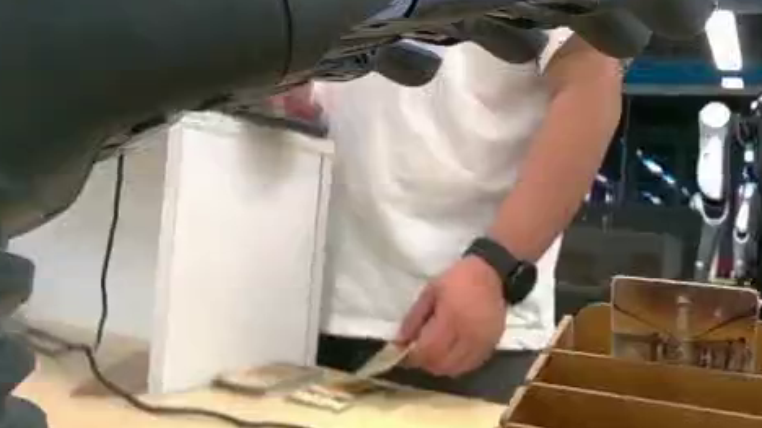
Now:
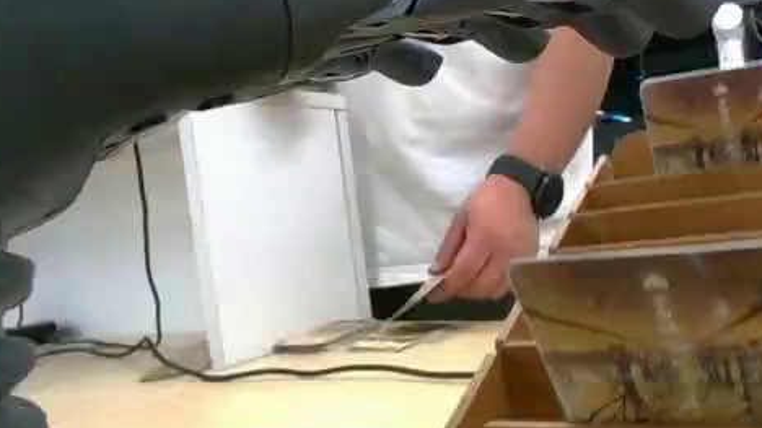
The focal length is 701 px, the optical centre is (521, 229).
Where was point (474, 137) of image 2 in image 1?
[452, 205]
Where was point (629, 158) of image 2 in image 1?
[591, 329]
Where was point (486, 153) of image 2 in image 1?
[462, 225]
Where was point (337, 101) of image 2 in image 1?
[326, 146]
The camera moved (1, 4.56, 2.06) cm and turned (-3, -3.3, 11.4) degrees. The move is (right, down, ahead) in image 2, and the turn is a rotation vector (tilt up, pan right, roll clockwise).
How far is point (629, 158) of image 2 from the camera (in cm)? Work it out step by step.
In image 1: (591, 329)
Lens distortion: small
Without the rotation = (591, 329) rotated by (3, 3.3, -11.4) degrees = (646, 273)
Shift in y = 273 - 158 = 115 px
Pixels from centre = 273 - 229 = 44 px
Depth = (focal length * move down - pixels from centre * move ahead) / shift = (701 * 4.56 - 44 * 2.06) / 115 = (3196.56 - 90.64) / 115 = 3105.92 / 115 = 27.0 cm
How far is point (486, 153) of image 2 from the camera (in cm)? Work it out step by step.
In image 1: (462, 225)
Lens distortion: small
Without the rotation = (462, 225) rotated by (3, 3.3, -11.4) degrees = (499, 196)
Shift in y = 196 - 153 = 43 px
Pixels from centre = 196 - 229 = -33 px
Depth = (focal length * move down - pixels from centre * move ahead) / shift = (701 * 4.56 - (-33) * 2.06) / 43 = (3196.56 - (-67.98)) / 43 = 3264.54 / 43 = 75.9 cm
